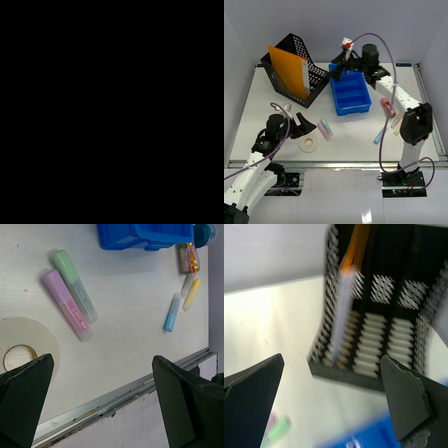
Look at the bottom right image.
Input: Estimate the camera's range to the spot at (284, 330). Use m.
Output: Looks like 0.55 metres.
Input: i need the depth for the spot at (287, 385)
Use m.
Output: That's 0.45 metres.
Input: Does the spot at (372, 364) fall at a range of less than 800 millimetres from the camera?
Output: yes
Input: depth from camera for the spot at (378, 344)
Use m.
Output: Depth: 0.51 metres.
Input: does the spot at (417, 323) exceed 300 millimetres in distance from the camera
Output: yes
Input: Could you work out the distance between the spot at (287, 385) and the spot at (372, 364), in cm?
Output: Looks like 22 centimetres.
